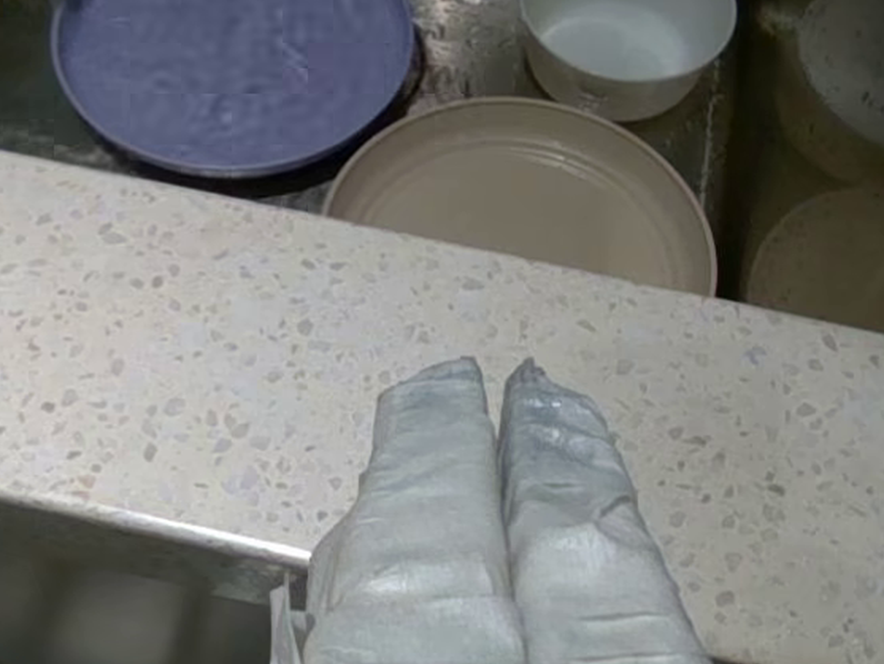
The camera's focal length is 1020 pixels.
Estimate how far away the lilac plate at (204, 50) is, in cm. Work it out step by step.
Real size: about 20.2 cm
Edges: (59, 83), (408, 4)
Size in the image = sqrt((408 - 59)^2 + (83 - 4)^2) = 358 px
Depth = focal length * real size / size in the image = 1020 * 20.2 / 358 = 57.6 cm
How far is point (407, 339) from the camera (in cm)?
25.8
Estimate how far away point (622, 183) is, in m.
0.54
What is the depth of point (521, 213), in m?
0.54
